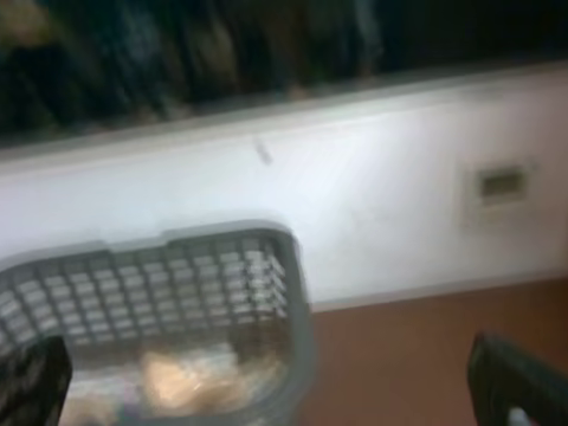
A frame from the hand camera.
Looking at the white wall at 370,191 and the container at 134,296, the one further back is the white wall.
The z-distance from the camera to the spot at pixel 88,76 is 62.9 cm.
In the real scene, the container at 134,296 and the white wall at 370,191 are separated by 43.1 cm, point to point.
Seen from the camera, the spot at pixel 353,379 lies at a depth of 61.7 cm.
From the lens, the spot at pixel 559,30 is about 64.4 cm away.
